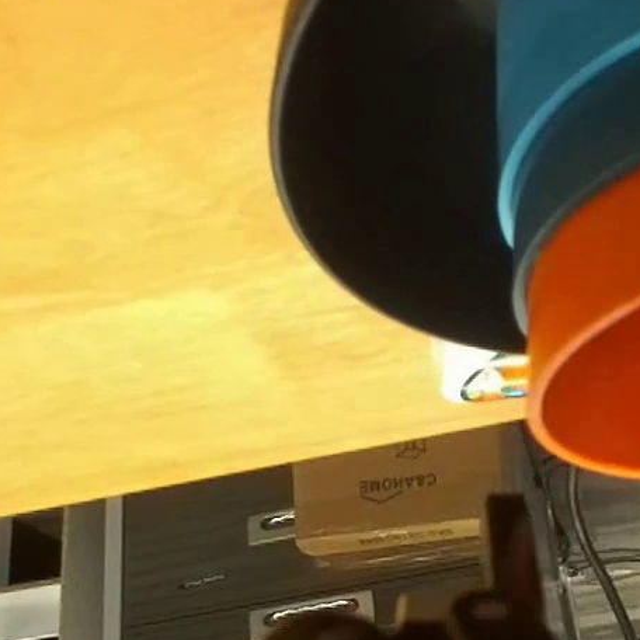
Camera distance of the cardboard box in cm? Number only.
159
